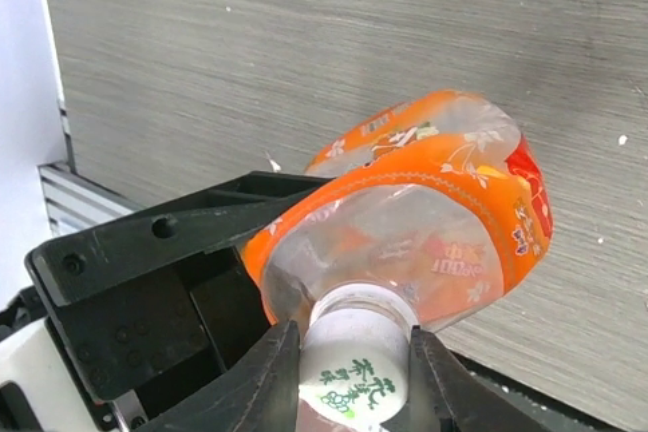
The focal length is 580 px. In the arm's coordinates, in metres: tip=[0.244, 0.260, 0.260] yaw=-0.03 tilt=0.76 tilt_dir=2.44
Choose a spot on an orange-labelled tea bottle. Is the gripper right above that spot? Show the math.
Orange-labelled tea bottle: pixel (403, 246)
Going straight down, the gripper lands at: (423, 292)
Error right in the picture ≈ -0.010 m
Error up in the picture ≈ 0.011 m
Picture right, in the arm's axes = (cos(yaw), sin(yaw)) = (cos(-0.03), sin(-0.03)) = (1.000, -0.030)
Picture up, in the arm's axes = (-sin(yaw), cos(yaw)) = (0.030, 1.000)
Move = error right × picture right + error up × picture up = -0.010 × (1.000, -0.030) + 0.011 × (0.030, 1.000) = (-0.010, 0.011) m
New position = tip + move = (0.244, 0.260) + (-0.010, 0.011) = (0.234, 0.271) m
Length of the move = √((-0.010)² + 0.011²) = 0.015 m
Lined up (within 0.02 m)? 0.015 < 0.02, so yes
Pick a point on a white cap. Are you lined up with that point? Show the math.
White cap: pixel (356, 340)
Going straight down, the gripper lands at: (423, 292)
Error right in the picture ≈ 0.005 m, ignoring height (the point only appears left of the landing spot because of the viewpoint)
Error up in the picture ≈ 0.005 m, ignoring height (the point only appears below the landing spot because of the viewpoint)
Picture right, in the arm's axes = (cos(yaw), sin(yaw)) = (cos(-0.03), sin(-0.03)) = (1.000, -0.030)
Picture up, in the arm's axes = (-sin(yaw), cos(yaw)) = (0.030, 1.000)
Move = error right × picture right + error up × picture up = 0.005 × (1.000, -0.030) + 0.005 × (0.030, 1.000) = (0.005, 0.005) m
New position = tip + move = (0.244, 0.260) + (0.005, 0.005) = (0.249, 0.265) m
Length of the move = √(0.005² + 0.005²) = 0.007 m
Lined up (within 0.02 m)? 0.007 < 0.02, so yes
